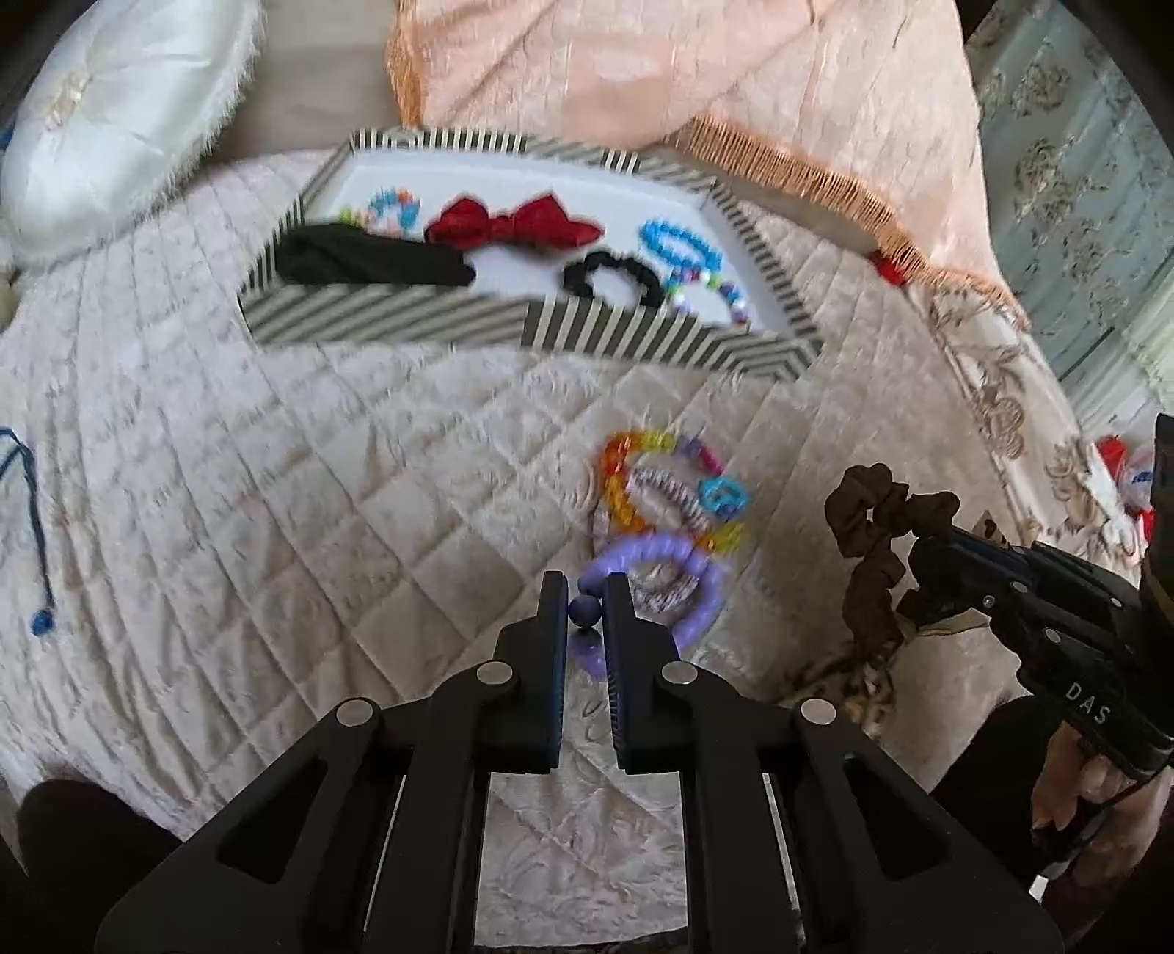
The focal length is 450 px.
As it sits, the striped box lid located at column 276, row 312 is 3.6 cm tall.
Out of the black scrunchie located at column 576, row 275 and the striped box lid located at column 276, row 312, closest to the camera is the striped box lid.
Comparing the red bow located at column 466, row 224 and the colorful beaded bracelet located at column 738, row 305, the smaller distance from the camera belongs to the red bow.
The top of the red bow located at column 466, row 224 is 3.1 cm above the bed.
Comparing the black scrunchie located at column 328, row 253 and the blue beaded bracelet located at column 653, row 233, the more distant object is the blue beaded bracelet.
